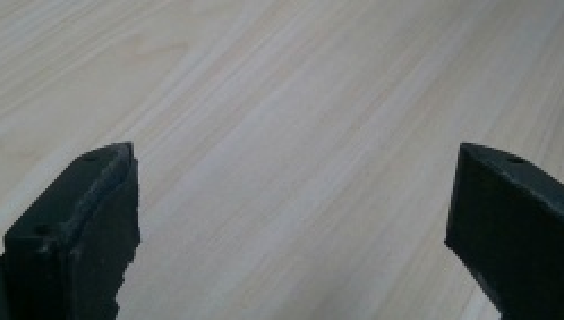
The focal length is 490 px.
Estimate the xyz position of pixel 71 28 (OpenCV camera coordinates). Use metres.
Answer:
(-0.101, -0.063, 0.225)

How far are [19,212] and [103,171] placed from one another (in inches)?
4.18

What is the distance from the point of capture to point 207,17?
0.235m

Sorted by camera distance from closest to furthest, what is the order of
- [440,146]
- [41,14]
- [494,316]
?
[494,316] < [440,146] < [41,14]

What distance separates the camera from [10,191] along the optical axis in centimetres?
17.4

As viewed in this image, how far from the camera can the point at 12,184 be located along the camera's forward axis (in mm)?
176

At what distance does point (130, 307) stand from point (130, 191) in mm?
76

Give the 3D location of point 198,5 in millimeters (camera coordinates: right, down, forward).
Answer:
(-42, -77, 240)

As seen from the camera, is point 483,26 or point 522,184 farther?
point 483,26

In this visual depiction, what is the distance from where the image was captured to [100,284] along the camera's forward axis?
7.9 centimetres

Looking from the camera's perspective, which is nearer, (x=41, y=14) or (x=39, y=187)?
(x=39, y=187)

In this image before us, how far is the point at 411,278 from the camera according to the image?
0.167 m

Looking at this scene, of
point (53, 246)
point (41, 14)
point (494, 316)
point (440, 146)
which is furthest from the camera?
point (41, 14)

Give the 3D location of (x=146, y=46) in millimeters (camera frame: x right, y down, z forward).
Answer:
(-63, -52, 221)

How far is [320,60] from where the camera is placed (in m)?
0.223

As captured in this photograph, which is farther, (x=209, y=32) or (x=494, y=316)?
(x=209, y=32)

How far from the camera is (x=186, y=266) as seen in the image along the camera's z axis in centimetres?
16.4

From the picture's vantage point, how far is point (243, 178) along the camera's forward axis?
7.28 inches

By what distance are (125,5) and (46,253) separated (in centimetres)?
19.8

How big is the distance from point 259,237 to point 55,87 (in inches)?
4.37

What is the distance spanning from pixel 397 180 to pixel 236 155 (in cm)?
6.2

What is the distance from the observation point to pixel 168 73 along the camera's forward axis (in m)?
0.212
